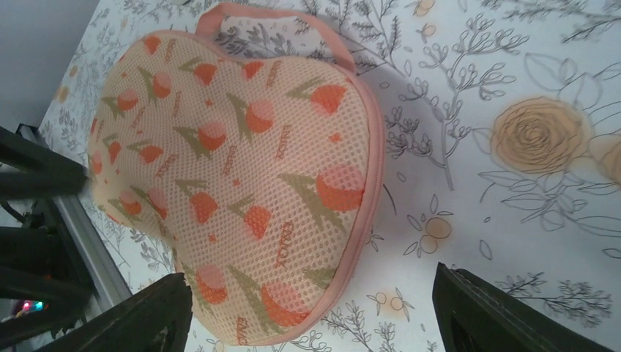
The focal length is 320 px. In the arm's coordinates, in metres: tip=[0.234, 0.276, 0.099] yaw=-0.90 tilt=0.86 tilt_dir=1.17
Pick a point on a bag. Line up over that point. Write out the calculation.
Bag: at (242, 169)
Where the gripper would land: (402, 282)
Offset right in the picture ~ -0.079 m
Offset up in the picture ~ 0.066 m
Picture right, in the arm's axes = (cos(yaw), sin(yaw)) = (cos(-0.90), sin(-0.90)) = (0.622, -0.783)
Picture up, in the arm's axes = (-sin(yaw), cos(yaw)) = (0.783, 0.622)
Move = offset right * picture right + offset up * picture up = -0.079 * (0.622, -0.783) + 0.066 * (0.783, 0.622) = (0.003, 0.103) m
Target = tip + move = (0.234, 0.276) + (0.003, 0.103) = (0.237, 0.379) m
Length of the move = sqrt(0.003**2 + 0.103**2) = 0.103 m
Lined up before moving (within 0.02 m)? 0.103 >= 0.02, so no
